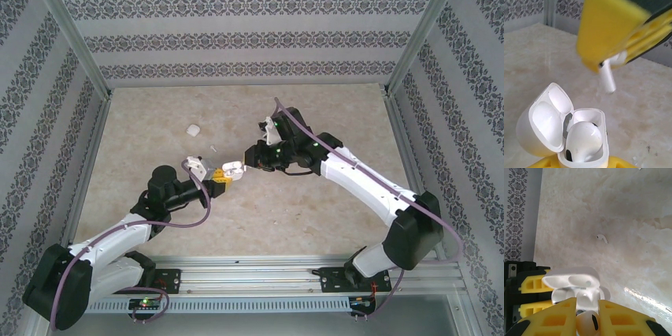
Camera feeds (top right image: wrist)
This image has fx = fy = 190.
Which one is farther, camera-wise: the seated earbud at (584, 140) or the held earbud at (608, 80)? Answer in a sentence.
Given the seated earbud at (584, 140) and the held earbud at (608, 80), the farther one from the lens is the held earbud.

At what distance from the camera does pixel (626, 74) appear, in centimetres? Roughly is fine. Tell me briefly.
Pixel (626, 74) has a depth from the camera of 56 cm.

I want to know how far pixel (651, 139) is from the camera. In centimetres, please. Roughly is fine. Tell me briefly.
Pixel (651, 139) lies at roughly 36 cm from the camera.

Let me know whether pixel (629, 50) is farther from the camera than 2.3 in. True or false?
True.

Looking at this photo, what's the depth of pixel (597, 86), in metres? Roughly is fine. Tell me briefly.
Pixel (597, 86) appears at a camera distance of 0.48 m.

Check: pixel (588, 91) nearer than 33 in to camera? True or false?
True.

